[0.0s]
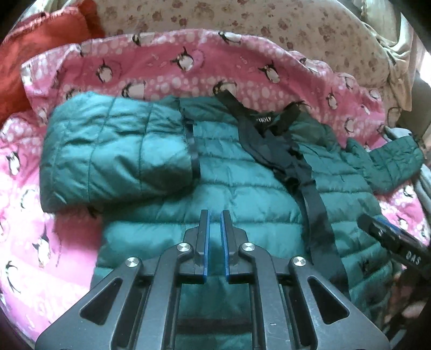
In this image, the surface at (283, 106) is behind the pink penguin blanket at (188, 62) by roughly 50mm.
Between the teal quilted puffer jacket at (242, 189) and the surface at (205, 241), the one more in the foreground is the surface at (205, 241).
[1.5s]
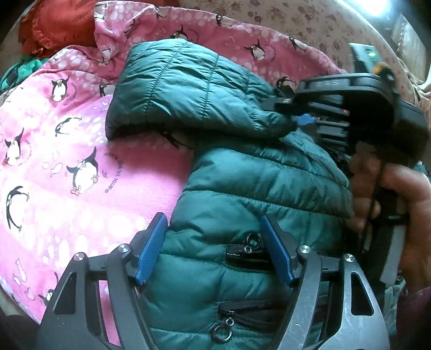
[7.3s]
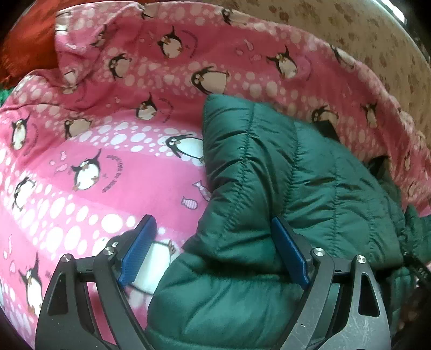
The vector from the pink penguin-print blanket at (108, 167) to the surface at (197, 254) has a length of 130mm.
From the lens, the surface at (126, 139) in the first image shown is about 153mm away.
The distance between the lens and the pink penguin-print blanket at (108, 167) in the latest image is 148mm.
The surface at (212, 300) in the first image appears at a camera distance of 106mm.
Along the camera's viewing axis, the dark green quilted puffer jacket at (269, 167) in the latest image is 107mm out.
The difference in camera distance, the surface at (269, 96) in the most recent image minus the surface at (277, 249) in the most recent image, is 117mm.
